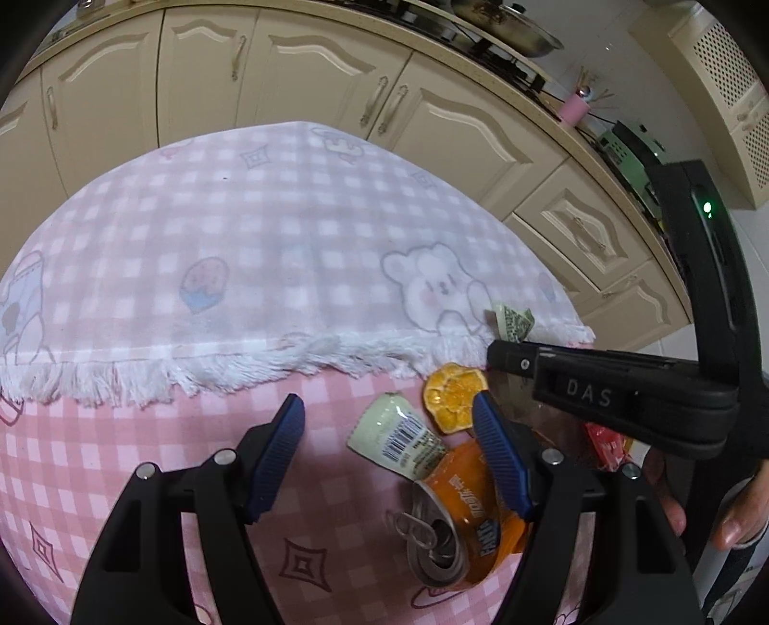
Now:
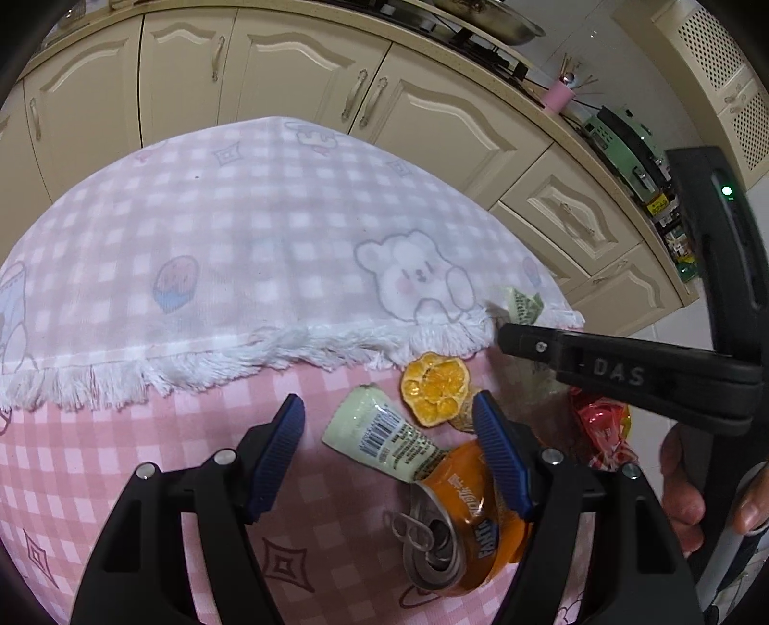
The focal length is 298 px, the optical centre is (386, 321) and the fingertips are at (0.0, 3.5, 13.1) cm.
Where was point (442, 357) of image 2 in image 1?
[462, 367]
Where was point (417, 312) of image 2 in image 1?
[439, 323]
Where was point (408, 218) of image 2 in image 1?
[432, 231]
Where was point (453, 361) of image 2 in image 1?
[472, 372]
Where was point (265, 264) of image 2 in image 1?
[294, 270]
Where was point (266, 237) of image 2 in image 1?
[296, 244]
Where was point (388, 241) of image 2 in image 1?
[412, 252]
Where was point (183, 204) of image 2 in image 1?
[211, 204]
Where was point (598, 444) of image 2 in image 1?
[604, 457]
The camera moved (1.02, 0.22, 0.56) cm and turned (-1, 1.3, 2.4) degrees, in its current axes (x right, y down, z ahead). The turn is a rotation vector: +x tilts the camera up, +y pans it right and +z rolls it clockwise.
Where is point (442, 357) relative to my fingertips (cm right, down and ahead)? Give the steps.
Same point in image 1: (462, 367)
Lens distortion: too large to triangulate
Depth by eye ≈ 16.4 cm
Right of the camera = (x - centre x) × depth / focal length = (442 - 386) × 16.4 / 298 = 3.1 cm
Down from the camera = (y - centre y) × depth / focal length = (357 - 321) × 16.4 / 298 = 2.0 cm
From the fingertips = (right, down, depth) - fingertips = (3.1, 2.0, 16.4) - (0.0, 3.5, 13.1) = (3.1, -1.5, 3.3) cm
If I closed now, would that point be between the fingertips? no
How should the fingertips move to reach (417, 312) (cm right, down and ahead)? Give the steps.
Same point in image 1: (439, 323)
Lens distortion: small
With the camera's turn undone = (439, 323) rotated by (1, -1.3, -2.4) degrees = (432, 316)
Parallax in x = 432 - 417 = 15 px
Pixels from centre = 432 - 386 = 46 px
Depth = (focal length × move right - pixels from centre × move ahead) / parallax = (298 × 1.02 - 46 × 0.56) / 15 = (303.96 - 25.76) / 15 = 278.2 / 15 = 18.5 cm
Right of the camera = (x - centre x) × depth / focal length = (417 - 386) × 18.5 / 298 = 1.9 cm
Down from the camera = (y - centre y) × depth / focal length = (312 - 321) × 18.5 / 298 = -0.6 cm
From the fingertips = (right, down, depth) - fingertips = (1.9, -0.6, 18.5) - (0.0, 3.5, 13.1) = (1.9, -4.1, 5.4) cm
If I closed now, would that point be between the fingertips? no
